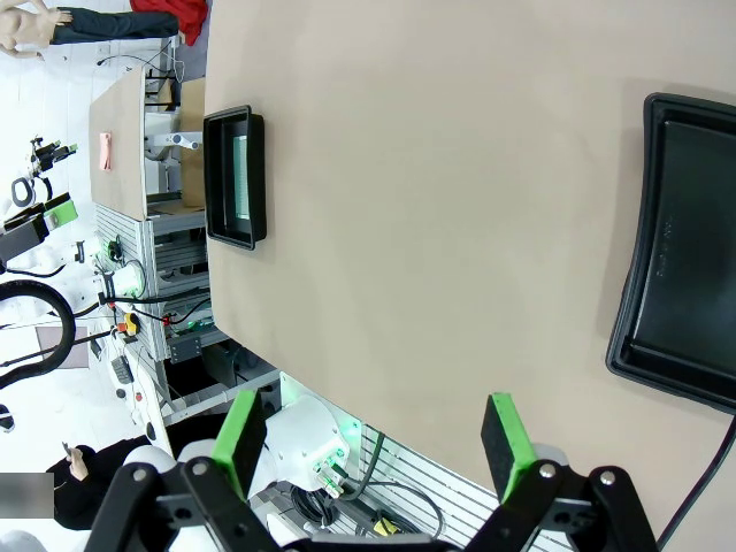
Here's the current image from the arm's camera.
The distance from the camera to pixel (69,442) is 235 centimetres.
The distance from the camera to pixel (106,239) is 188 centimetres.
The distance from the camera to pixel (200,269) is 222 centimetres.
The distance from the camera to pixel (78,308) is 131 centimetres.
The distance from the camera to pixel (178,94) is 257 centimetres.
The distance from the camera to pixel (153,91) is 261 centimetres.
